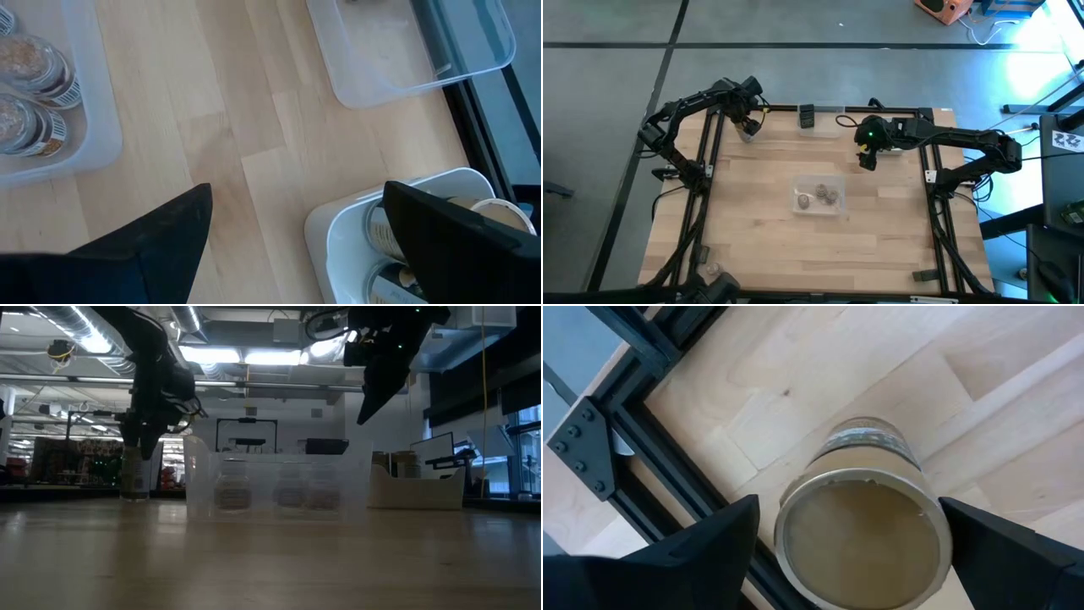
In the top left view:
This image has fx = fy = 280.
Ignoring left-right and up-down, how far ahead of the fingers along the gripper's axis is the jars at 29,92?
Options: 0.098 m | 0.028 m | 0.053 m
0.098 m
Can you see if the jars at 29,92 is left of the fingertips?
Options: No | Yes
Yes
